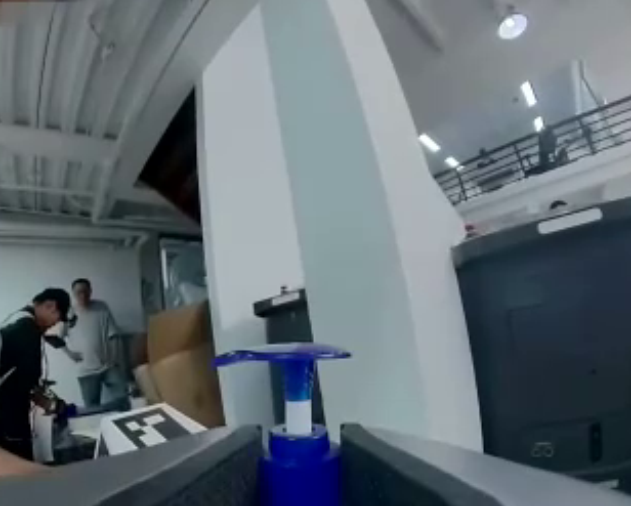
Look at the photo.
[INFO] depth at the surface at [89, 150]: 2.06 meters
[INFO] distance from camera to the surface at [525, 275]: 0.58 meters
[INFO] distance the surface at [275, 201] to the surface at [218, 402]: 1.07 meters
